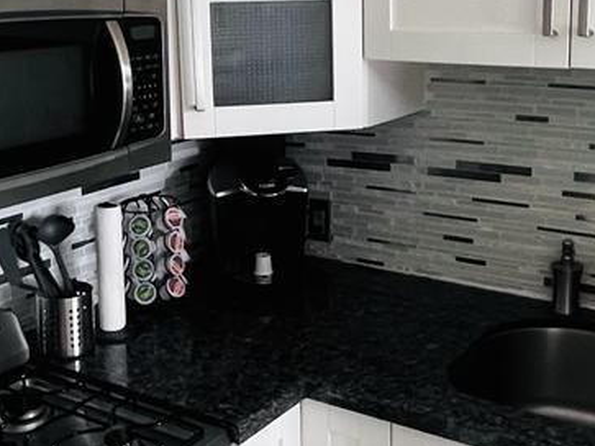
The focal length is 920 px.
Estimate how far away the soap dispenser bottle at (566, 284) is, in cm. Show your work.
Edges: (568, 239), (564, 318)
Physical span ≈ 17.4 cm
Apparent span = sqrt((568 - 564)^2 + (318 - 239)^2) = 79 px
Depth = focal length * physical span / apparent span = 920 * 17.4 / 79 = 202.6 cm
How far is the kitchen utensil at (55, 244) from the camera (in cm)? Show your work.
Edges: (63, 214), (62, 294)
Physical span ≈ 16.3 cm
Apparent span = sqrt((63 - 62)^2 + (294 - 214)^2) = 80 px
Depth = focal length * physical span / apparent span = 920 * 16.3 / 80 = 187.4 cm
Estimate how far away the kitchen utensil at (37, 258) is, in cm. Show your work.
Edges: (32, 222), (48, 297)
Physical span ≈ 15.1 cm
Apparent span = sqrt((48 - 32)^2 + (297 - 222)^2) = 77 px
Depth = focal length * physical span / apparent span = 920 * 15.1 / 77 = 180.4 cm
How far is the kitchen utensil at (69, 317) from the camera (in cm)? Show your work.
Edges: (72, 280), (72, 363)
Physical span ≈ 16.6 cm
Apparent span = 363 - 280 = 83 px
Depth = focal length * physical span / apparent span = 920 * 16.6 / 83 = 184.0 cm
